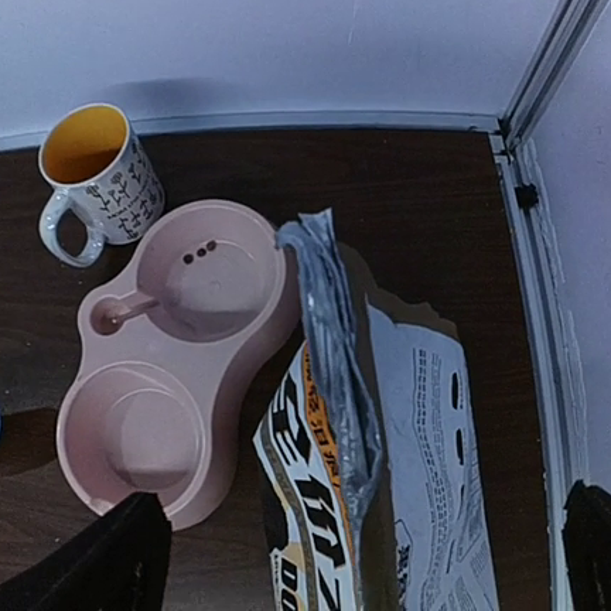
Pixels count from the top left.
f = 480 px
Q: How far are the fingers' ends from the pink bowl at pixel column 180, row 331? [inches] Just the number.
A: 13.0
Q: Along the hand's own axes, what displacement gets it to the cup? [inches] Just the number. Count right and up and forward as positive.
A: -9.9, 0.9, 13.3
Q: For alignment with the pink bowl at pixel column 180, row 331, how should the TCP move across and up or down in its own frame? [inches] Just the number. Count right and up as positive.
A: -6.0, -4.6
